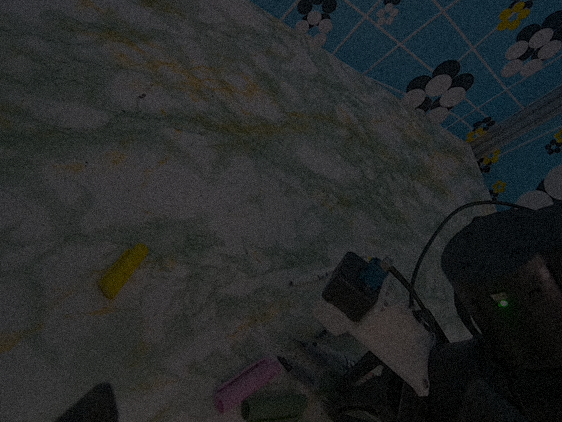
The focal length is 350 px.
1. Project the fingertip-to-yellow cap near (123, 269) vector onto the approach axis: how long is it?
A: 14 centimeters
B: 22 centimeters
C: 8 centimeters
A
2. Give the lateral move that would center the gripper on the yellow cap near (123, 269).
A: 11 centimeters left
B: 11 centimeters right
A
